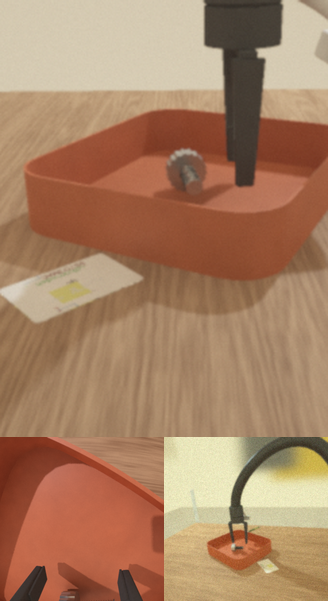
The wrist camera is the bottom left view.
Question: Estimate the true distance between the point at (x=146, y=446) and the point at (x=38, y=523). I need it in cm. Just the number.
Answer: 12.0

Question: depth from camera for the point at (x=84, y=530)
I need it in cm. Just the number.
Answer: 12.5

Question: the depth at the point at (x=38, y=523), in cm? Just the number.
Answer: 12.7

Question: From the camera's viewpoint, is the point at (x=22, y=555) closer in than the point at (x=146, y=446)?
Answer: no

